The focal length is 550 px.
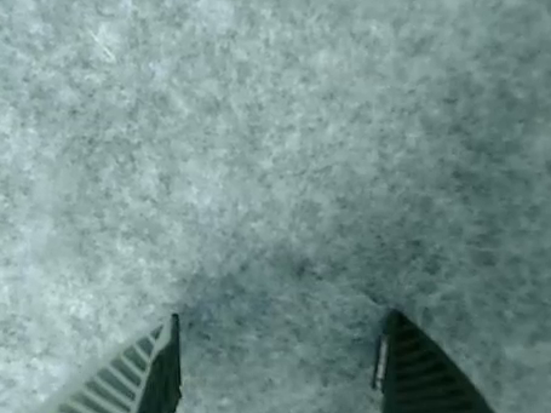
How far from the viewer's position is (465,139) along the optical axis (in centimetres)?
11.5

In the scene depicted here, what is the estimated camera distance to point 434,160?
0.379 ft

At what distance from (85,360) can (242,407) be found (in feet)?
0.125

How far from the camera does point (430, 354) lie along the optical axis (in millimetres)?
108

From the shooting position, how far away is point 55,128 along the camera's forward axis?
0.364 ft

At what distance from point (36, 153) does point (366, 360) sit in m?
0.085

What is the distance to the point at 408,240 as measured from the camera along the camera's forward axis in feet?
0.390

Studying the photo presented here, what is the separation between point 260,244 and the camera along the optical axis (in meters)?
0.118

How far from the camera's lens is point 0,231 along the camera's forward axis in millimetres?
115

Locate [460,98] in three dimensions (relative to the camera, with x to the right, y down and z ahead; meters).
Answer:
(0.036, -0.021, 0.113)

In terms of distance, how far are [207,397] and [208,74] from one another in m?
0.072

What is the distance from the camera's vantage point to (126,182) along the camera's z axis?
4.48 inches

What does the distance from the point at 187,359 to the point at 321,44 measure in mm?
74

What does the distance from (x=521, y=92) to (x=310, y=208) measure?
4.6cm

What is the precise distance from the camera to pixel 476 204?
118 millimetres

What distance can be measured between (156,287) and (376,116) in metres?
0.058

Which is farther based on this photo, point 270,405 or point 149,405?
point 270,405

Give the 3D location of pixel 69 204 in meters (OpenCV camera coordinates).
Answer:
(-0.044, -0.001, 0.114)

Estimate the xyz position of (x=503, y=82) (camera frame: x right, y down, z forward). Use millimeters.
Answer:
(44, -24, 113)
